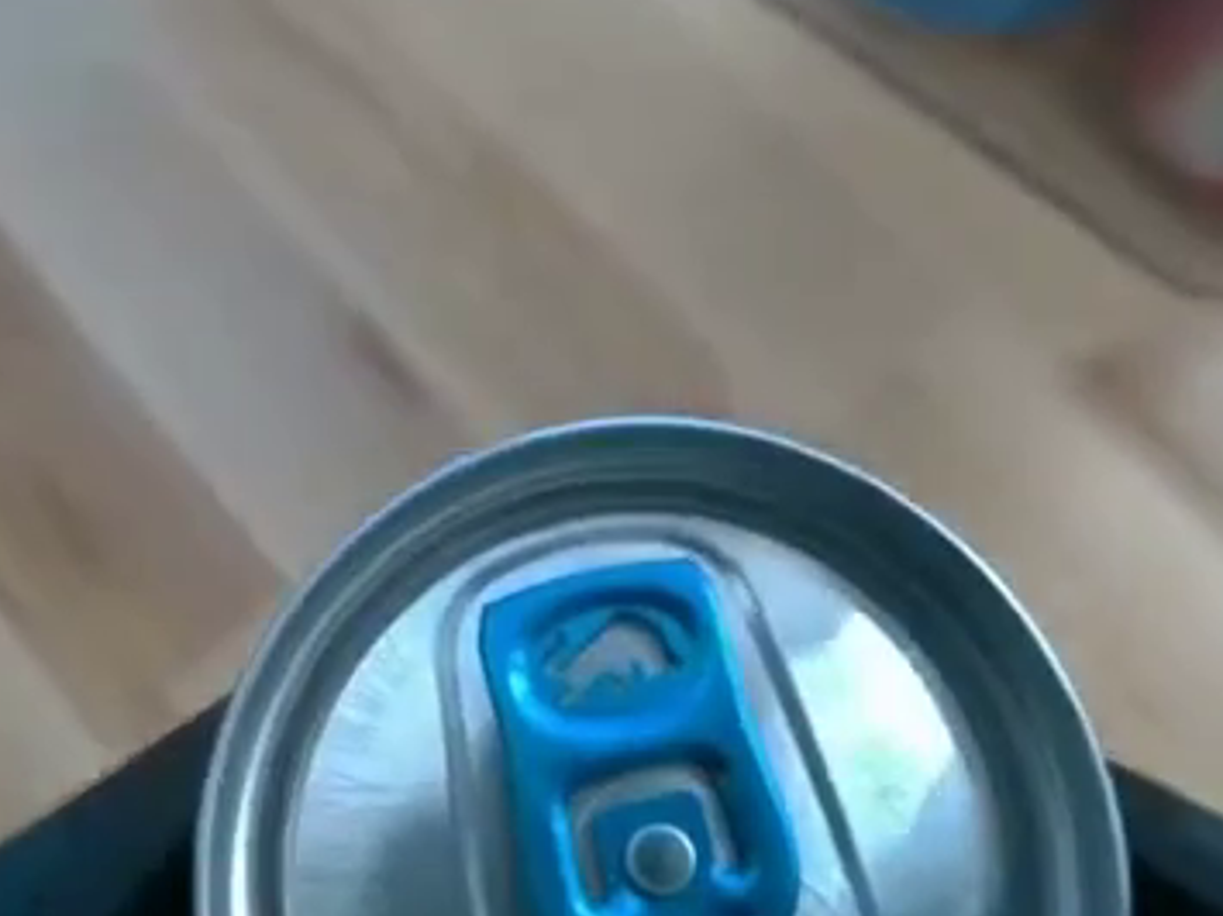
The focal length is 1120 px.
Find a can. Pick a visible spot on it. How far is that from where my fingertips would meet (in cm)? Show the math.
Where the fingertips would meet: at (599, 710), depth ≈ 10.9 cm
Can: at (663, 859), depth ≈ 6.7 cm
Ahead = object depth − fingertip depth = 6.7 − 10.9 = -4.2 cm
Right of the fingertips ≈ 0.0 cm
Down from the fingertips ≈ 0.2 cm
Total distance = √(ahead² + right² + down²) = √((-4.2)² + 0.0² + 0.2²) = 4.2 cm
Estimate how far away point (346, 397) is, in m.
0.212
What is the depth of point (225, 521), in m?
0.206
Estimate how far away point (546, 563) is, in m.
0.075
